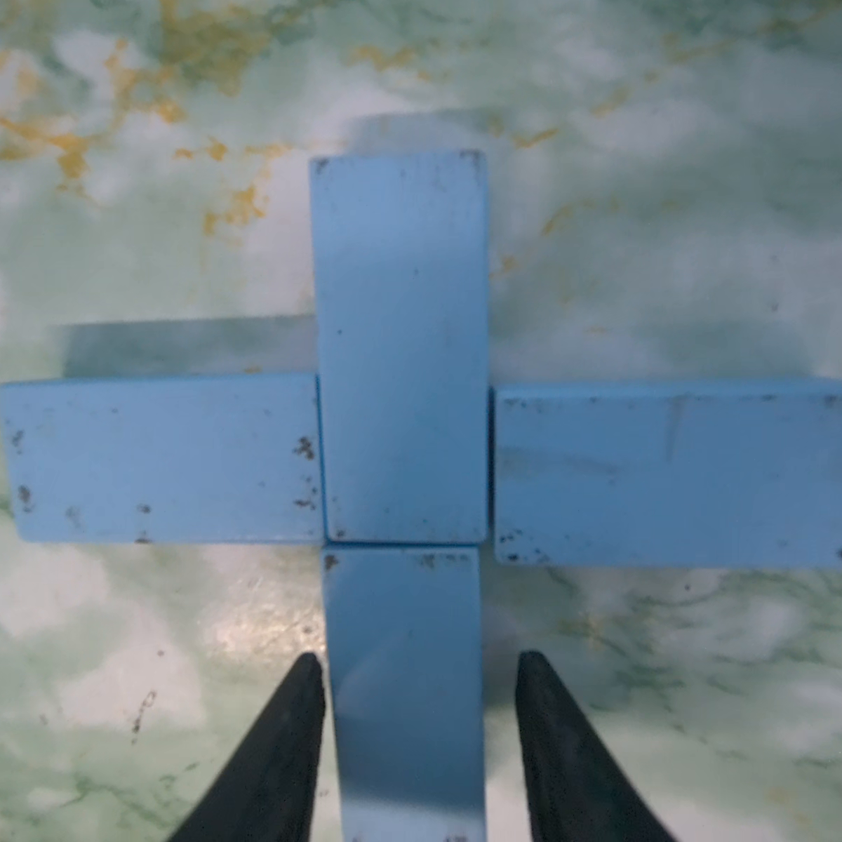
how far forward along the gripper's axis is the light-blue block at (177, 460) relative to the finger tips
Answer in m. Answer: 0.011 m
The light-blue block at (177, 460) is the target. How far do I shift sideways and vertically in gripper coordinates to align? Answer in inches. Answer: Left: 1.7 in and up: 1.6 in
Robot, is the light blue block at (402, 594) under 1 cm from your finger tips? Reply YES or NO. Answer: NO
